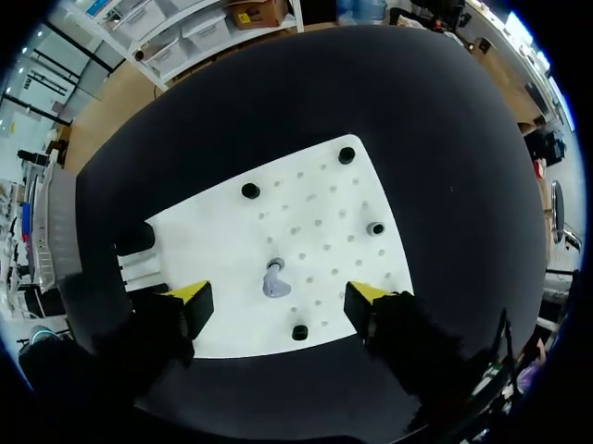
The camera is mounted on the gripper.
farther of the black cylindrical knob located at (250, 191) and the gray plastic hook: the black cylindrical knob
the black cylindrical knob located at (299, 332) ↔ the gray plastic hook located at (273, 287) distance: 51 mm
